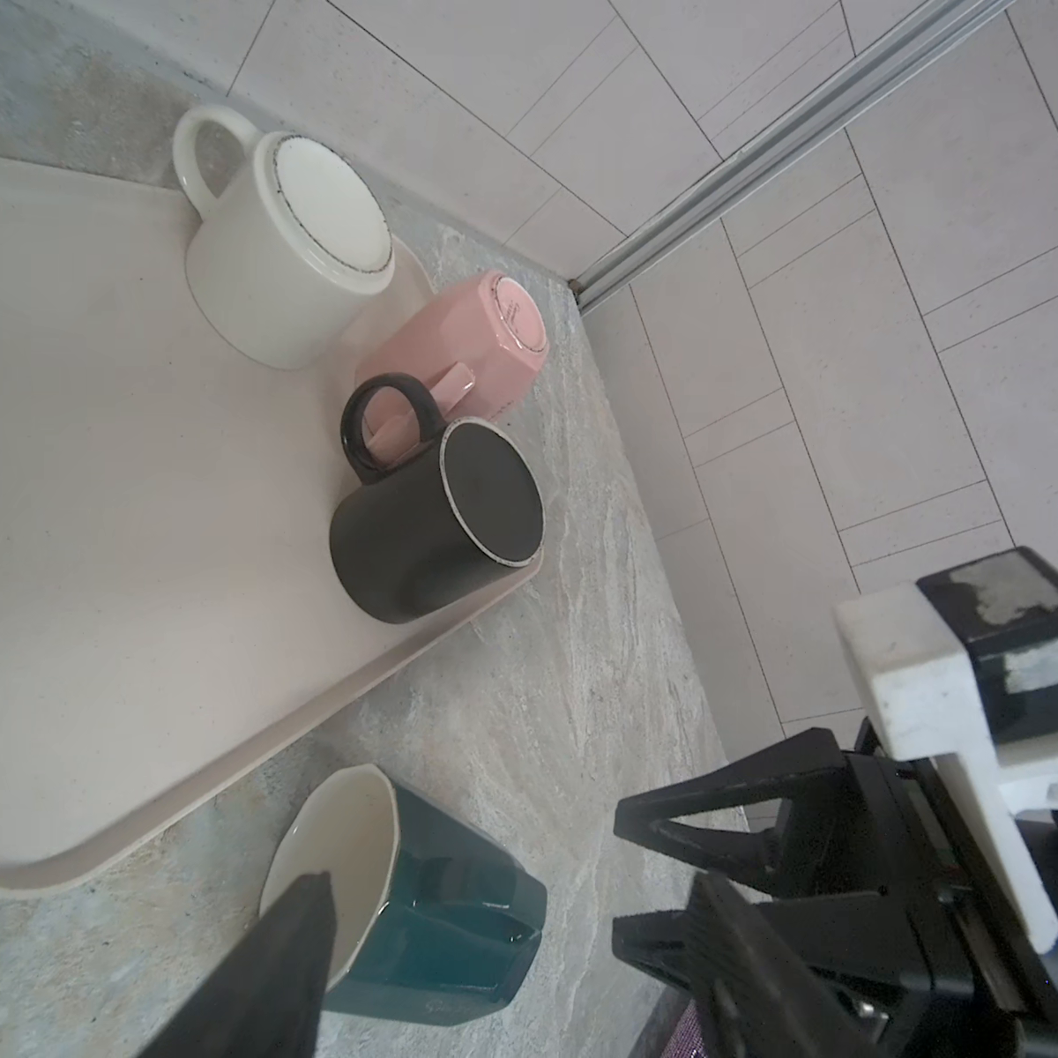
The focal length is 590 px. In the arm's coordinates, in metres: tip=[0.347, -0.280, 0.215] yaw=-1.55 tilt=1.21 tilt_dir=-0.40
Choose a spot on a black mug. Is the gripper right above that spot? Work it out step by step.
Black mug: at (442, 523)
Going straight down, the gripper lands at: (100, 921)
Error right in the image: about 0.069 m
Error up in the image: about 0.155 m
Image right, in the arm's axes = (cos(yaw), sin(yaw)) = (cos(-1.55), sin(-1.55)) = (0.021, -1.000)
Image up, in the arm's axes = (-sin(yaw), cos(yaw)) = (1.000, 0.021)
Move = error right * image right + error up * image up = 0.069 * (0.021, -1.000) + 0.155 * (1.000, 0.021) = (0.156, -0.066) m
New position = tip + move = (0.347, -0.280) + (0.156, -0.066) = (0.503, -0.346) m
Distance to move = sqrt(0.156^2 + (-0.066)^2) = 0.169 m
Lined up (within 0.02 m)? 0.169 >= 0.02, so no
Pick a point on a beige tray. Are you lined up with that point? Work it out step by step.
Beige tray: at (41, 490)
Going straight down, the gripper lands at: (100, 921)
Error right in the image: about -0.069 m
Error up in the image: about 0.139 m
Image right, in the arm's axes = (cos(yaw), sin(yaw)) = (cos(-1.55), sin(-1.55)) = (0.021, -1.000)
Image up, in the arm's axes = (-sin(yaw), cos(yaw)) = (1.000, 0.021)
Move = error right * image right + error up * image up = -0.069 * (0.021, -1.000) + 0.139 * (1.000, 0.021) = (0.138, 0.072) m
New position = tip + move = (0.347, -0.280) + (0.138, 0.072) = (0.485, -0.208) m
Distance to move = sqrt(0.138^2 + 0.072^2) = 0.156 m
Lined up (within 0.02 m)? 0.156 >= 0.02, so no
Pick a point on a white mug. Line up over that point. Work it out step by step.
White mug: at (288, 255)
Going straight down, the gripper lands at: (100, 921)
Error right in the image: about -0.028 m (measured parallel to the ground, though from here the point appears right of the landing spot)
Error up in the image: about 0.256 m
Image right, in the arm's axes = (cos(yaw), sin(yaw)) = (cos(-1.55), sin(-1.55)) = (0.021, -1.000)
Image up, in the arm's axes = (-sin(yaw), cos(yaw)) = (1.000, 0.021)
Move = error right * image right + error up * image up = -0.028 * (0.021, -1.000) + 0.256 * (1.000, 0.021) = (0.255, 0.033) m
New position = tip + move = (0.347, -0.280) + (0.255, 0.033) = (0.602, -0.247) m
Distance to move = sqrt(0.255^2 + 0.033^2) = 0.257 m
Already lined up (within 0.02 m)? 0.257 >= 0.02, so no
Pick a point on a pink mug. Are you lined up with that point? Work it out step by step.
Pink mug: at (471, 343)
Going straight down, the gripper lands at: (100, 921)
Error right in the image: about 0.070 m
Error up in the image: about 0.265 m
Image right, in the arm's axes = (cos(yaw), sin(yaw)) = (cos(-1.55), sin(-1.55)) = (0.021, -1.000)
Image up, in the arm's axes = (-sin(yaw), cos(yaw)) = (1.000, 0.021)
Move = error right * image right + error up * image up = 0.070 * (0.021, -1.000) + 0.265 * (1.000, 0.021) = (0.266, -0.064) m
New position = tip + move = (0.347, -0.280) + (0.266, -0.064) = (0.613, -0.344) m
Distance to move = sqrt(0.266^2 + (-0.064)^2) = 0.274 m
Lined up (within 0.02 m)? 0.274 >= 0.02, so no
